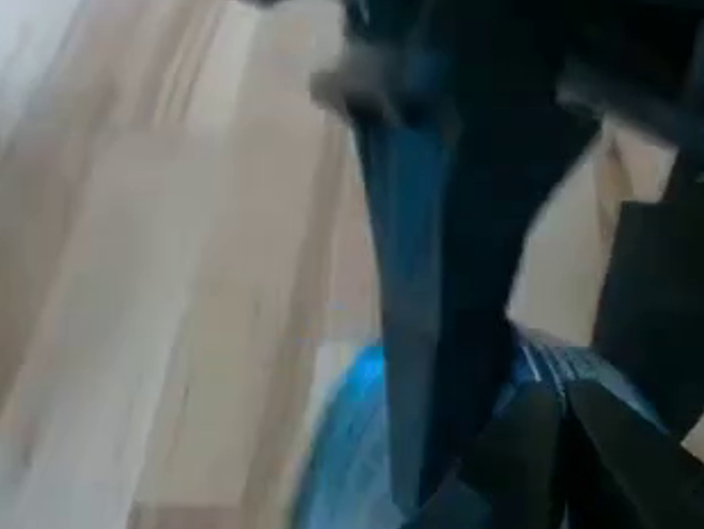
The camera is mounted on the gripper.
The point at (44,158) has a depth from the camera of 28.6 centimeters.
The point at (506,67) appears at a camera distance of 9.9 centimeters.
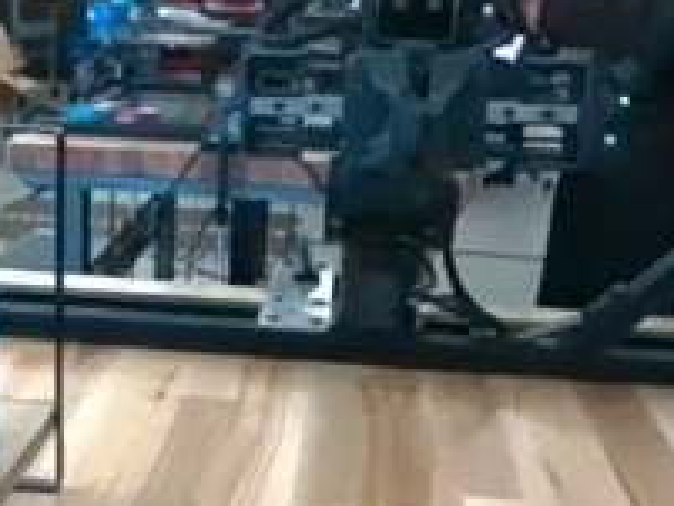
The point at (38,45) has a depth from the camera of 392.0 centimeters.
The point at (108,155) appears at a camera distance of 190.6 centimeters.
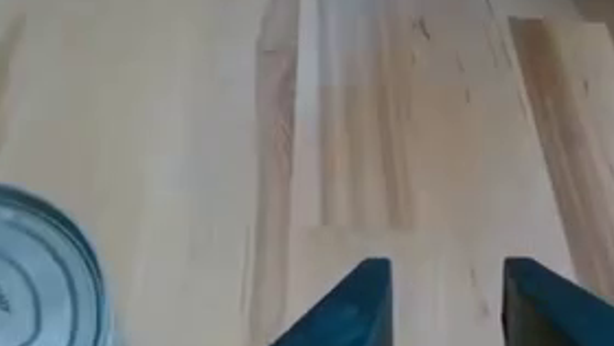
The point at (310,301) has a depth from the camera of 20.4 centimeters.
The point at (459,287) appears at a camera distance of 20.7 centimeters.
